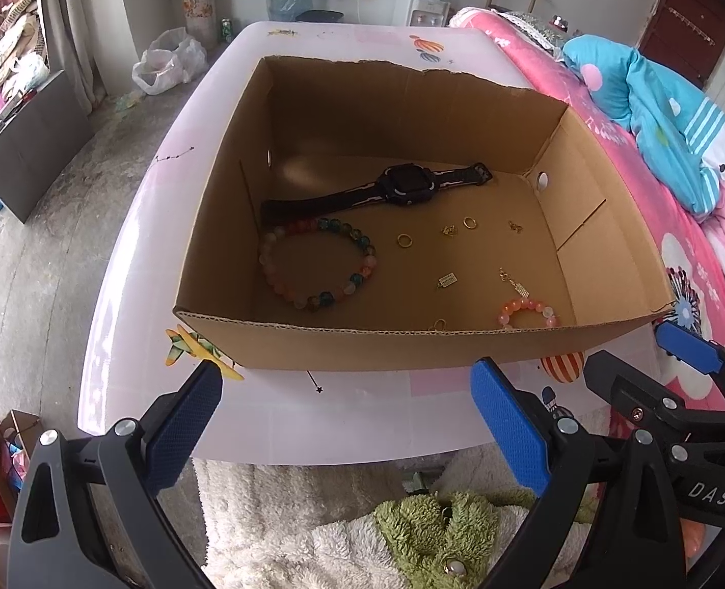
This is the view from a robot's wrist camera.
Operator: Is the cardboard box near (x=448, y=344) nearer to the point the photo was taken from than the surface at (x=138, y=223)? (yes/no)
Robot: Yes
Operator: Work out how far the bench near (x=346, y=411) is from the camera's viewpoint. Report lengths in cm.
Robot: It's about 19.6 cm away.
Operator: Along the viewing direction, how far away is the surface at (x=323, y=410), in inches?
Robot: 7.6 in.
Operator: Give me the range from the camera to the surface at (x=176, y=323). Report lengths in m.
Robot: The depth is 0.200 m.
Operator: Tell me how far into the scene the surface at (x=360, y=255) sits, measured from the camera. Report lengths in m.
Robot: Approximately 0.240 m.
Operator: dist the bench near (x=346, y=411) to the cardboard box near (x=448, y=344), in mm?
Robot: About 94 mm, straight-line.
